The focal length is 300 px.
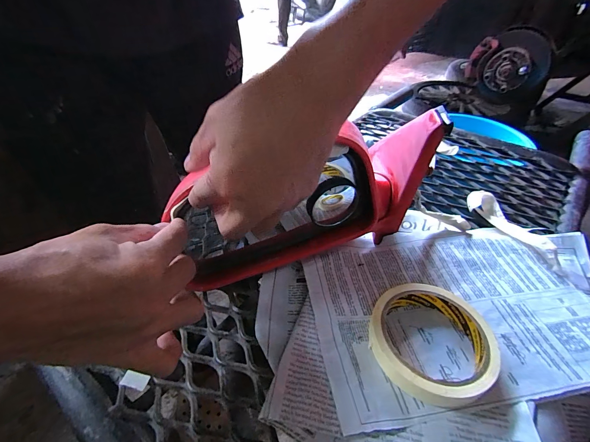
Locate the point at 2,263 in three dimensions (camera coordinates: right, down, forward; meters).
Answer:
(-0.138, 0.020, 0.143)

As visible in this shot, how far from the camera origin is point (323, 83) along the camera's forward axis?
162 mm

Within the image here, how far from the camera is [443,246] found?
34.2 centimetres

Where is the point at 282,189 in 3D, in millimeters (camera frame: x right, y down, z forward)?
(-7, -18, 171)

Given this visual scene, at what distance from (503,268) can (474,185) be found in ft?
0.568

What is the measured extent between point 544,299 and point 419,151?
7.73 inches

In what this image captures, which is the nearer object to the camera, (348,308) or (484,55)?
(348,308)

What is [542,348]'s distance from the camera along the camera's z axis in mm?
258

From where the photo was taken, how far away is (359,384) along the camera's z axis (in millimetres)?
226

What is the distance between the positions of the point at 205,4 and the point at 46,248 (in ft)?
1.023

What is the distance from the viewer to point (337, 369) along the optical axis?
23.4cm

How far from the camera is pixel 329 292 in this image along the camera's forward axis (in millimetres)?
287

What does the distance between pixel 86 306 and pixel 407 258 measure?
0.288 meters

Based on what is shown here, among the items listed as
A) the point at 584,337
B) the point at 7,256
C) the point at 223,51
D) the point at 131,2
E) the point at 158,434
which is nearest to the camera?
the point at 7,256

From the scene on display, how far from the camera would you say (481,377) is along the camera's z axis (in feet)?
0.725

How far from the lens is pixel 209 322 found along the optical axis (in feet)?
0.884

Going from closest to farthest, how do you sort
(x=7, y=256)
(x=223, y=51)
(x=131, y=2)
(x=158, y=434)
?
1. (x=7, y=256)
2. (x=158, y=434)
3. (x=131, y=2)
4. (x=223, y=51)

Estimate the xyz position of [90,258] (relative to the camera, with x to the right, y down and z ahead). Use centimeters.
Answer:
(-10.5, 1.9, 15.6)

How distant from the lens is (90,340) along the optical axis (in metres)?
0.162

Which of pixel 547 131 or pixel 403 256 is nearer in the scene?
pixel 403 256

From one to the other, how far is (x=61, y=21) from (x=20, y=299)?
0.913ft

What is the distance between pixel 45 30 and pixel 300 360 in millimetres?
372

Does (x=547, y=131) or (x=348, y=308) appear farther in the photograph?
(x=547, y=131)
